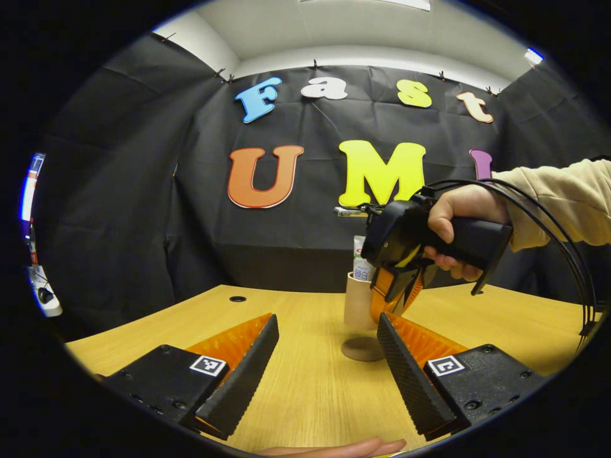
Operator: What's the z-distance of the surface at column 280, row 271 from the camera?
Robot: around 67.5 centimeters
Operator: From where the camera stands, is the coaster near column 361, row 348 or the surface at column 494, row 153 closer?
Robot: the coaster near column 361, row 348
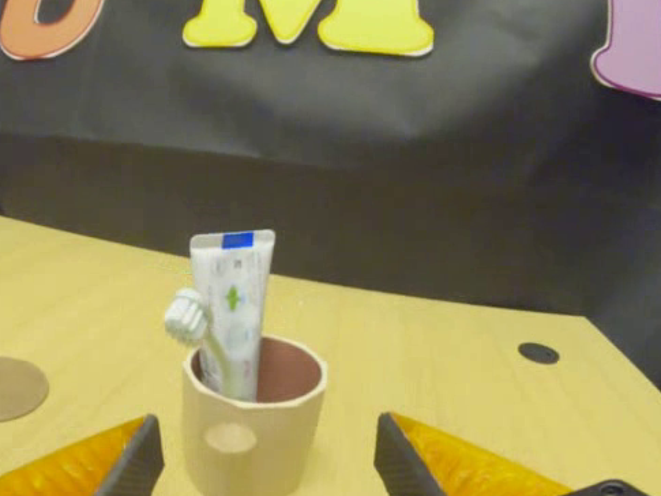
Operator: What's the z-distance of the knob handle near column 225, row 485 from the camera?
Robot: around 17.7 centimeters
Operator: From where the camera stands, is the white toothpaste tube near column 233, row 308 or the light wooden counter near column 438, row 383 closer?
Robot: the white toothpaste tube
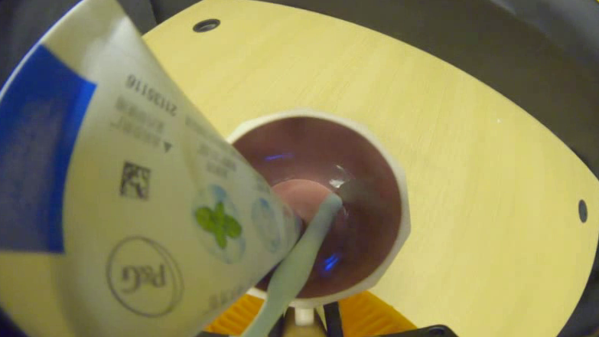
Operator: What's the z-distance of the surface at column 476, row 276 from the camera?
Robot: around 21.9 centimeters
